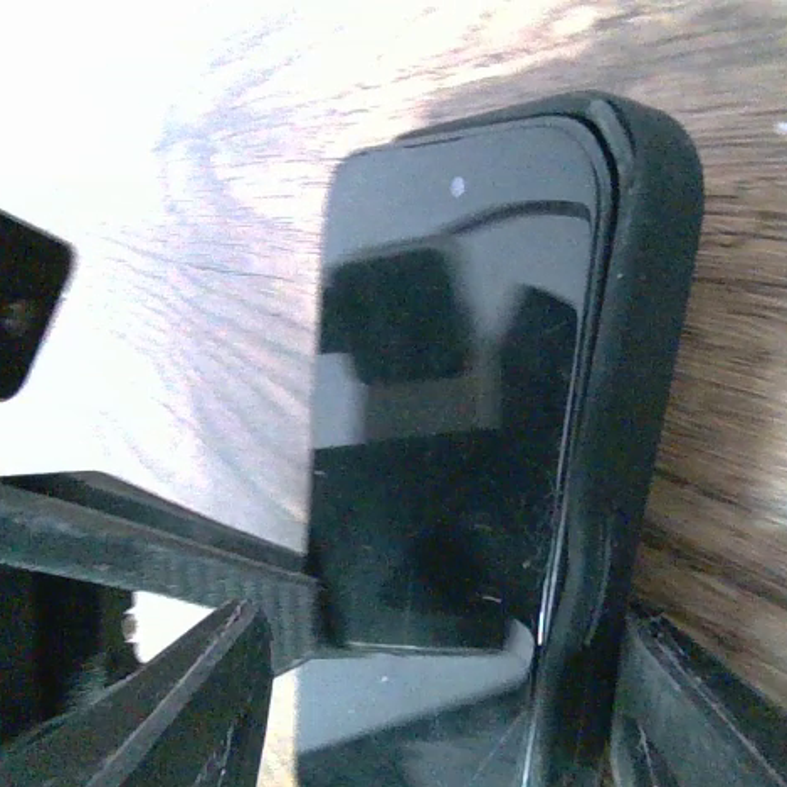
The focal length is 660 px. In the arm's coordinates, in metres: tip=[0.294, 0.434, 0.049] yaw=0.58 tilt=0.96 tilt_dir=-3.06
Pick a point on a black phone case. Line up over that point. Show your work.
Black phone case: at (651, 244)
Spot straight below the gripper: (498, 620)
Error right in the image: about 0.026 m
Error up in the image: about 0.055 m
Image right, in the arm's axes = (cos(yaw), sin(yaw)) = (cos(0.58), sin(0.58)) = (0.836, 0.548)
Image up, in the arm's axes = (-sin(yaw), cos(yaw)) = (-0.548, 0.836)
Move = error right * image right + error up * image up = 0.026 * (0.836, 0.548) + 0.055 * (-0.548, 0.836) = (-0.008, 0.060) m
Target = tip + move = (0.294, 0.434) + (-0.008, 0.060) = (0.286, 0.494) m
Length of the move = sqrt((-0.008)^2 + 0.060^2) = 0.061 m
Lined up already (within 0.02 m)? 0.061 >= 0.02, so no
